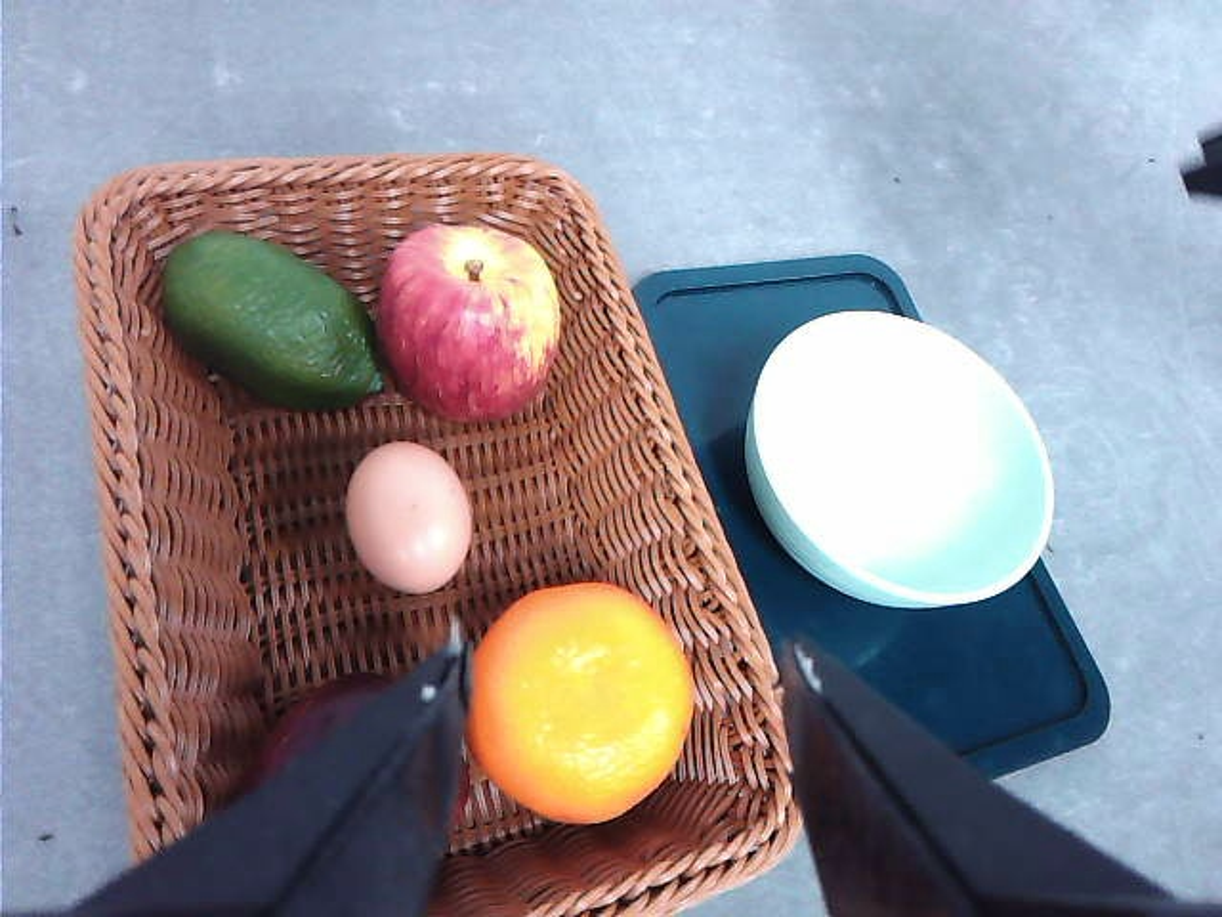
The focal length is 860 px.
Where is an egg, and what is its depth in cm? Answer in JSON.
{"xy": [405, 507], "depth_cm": 30.7}
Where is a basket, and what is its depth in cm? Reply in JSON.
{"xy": [243, 600], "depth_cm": 31.3}
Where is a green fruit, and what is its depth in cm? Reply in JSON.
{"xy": [252, 310], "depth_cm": 31.1}
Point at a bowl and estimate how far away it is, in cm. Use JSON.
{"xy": [902, 476], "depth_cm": 42.3}
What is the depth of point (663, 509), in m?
0.331
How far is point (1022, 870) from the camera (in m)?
0.073
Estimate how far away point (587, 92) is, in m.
0.500
